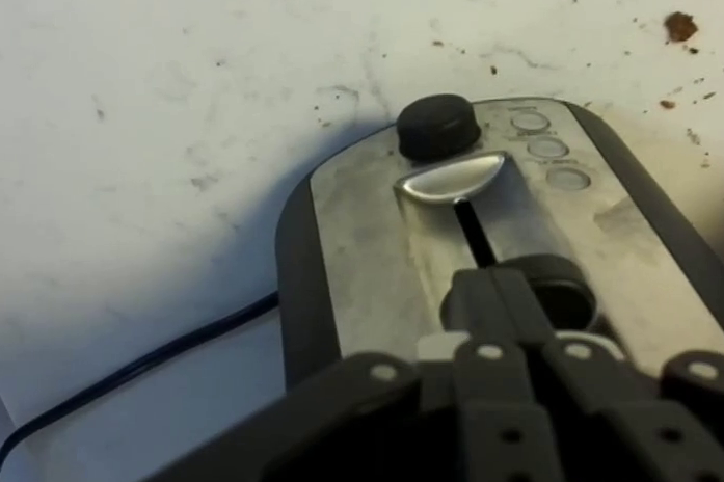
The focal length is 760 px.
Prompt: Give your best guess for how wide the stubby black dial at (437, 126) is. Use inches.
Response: About 1.1 in

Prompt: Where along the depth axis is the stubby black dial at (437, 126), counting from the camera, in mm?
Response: About 259 mm

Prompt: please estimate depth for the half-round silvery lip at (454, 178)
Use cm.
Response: About 25.8 cm

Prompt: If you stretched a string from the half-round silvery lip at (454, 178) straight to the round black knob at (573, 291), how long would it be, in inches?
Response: About 3.2 in

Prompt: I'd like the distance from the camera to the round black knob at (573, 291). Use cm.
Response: About 18.6 cm

